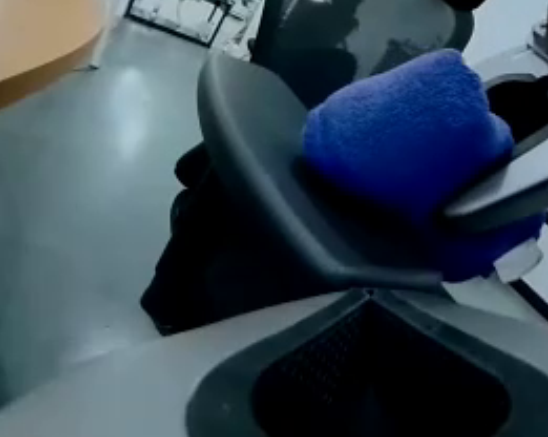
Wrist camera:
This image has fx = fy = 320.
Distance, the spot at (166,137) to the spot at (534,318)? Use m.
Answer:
2.59 m
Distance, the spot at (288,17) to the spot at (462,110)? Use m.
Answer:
0.42 m
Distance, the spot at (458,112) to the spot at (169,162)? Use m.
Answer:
1.57 m
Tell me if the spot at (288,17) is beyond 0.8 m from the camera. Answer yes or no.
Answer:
no
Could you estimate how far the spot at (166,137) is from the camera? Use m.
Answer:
1.69 m
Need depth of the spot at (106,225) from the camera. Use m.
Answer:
1.11 m
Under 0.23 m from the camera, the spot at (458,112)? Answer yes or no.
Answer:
yes
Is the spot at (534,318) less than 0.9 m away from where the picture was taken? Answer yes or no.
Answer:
no
